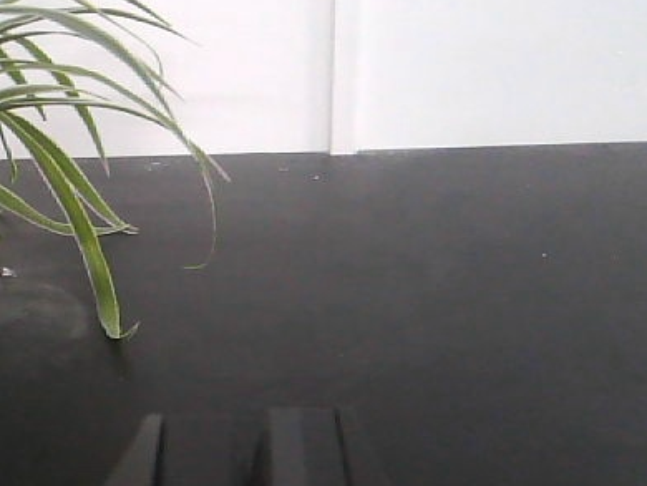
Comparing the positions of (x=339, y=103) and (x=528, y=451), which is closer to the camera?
(x=528, y=451)

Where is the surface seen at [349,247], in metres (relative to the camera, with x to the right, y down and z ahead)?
(0.020, 0.004, 0.631)

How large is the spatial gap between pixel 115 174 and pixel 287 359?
14.66 inches

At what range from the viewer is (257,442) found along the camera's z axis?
0.344 feet

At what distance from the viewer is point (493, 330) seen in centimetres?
51.7

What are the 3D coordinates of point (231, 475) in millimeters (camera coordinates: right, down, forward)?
(-11, 28, 99)

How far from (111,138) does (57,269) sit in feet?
0.903

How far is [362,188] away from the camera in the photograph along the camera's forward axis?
0.755 meters

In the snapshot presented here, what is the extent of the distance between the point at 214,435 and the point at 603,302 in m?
0.493

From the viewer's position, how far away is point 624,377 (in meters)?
0.474

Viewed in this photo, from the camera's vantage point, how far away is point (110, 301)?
51.5cm

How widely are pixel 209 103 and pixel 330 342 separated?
40.6cm

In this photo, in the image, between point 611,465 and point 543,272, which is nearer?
point 611,465

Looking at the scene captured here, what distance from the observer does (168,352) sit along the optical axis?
481 millimetres

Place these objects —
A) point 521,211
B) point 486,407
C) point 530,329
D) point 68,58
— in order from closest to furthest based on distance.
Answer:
point 486,407 < point 530,329 < point 521,211 < point 68,58

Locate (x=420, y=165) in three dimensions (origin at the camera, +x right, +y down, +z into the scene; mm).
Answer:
(94, -76, 819)

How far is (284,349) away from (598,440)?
17.6 cm

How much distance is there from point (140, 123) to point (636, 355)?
1.723ft

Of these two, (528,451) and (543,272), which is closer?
(528,451)

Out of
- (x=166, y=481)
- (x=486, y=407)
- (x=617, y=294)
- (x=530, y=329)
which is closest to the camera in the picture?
(x=166, y=481)

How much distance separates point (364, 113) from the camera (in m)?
0.855

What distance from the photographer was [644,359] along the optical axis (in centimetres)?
49.3

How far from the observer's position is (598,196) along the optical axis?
74.4 centimetres
